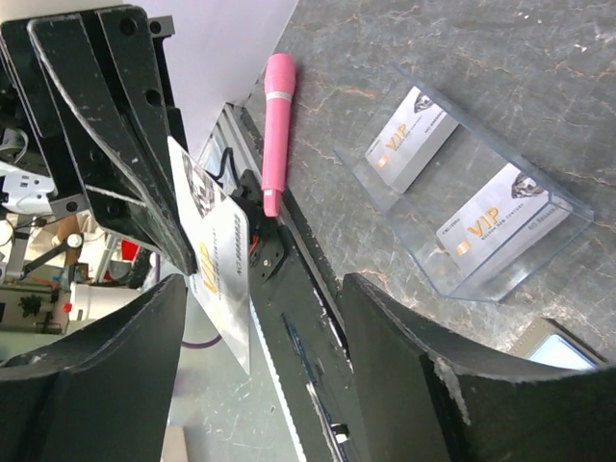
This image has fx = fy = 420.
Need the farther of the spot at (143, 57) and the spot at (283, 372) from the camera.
the spot at (283, 372)
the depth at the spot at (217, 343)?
658 millimetres
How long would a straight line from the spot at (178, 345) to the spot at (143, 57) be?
132 millimetres
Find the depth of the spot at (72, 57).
168 millimetres
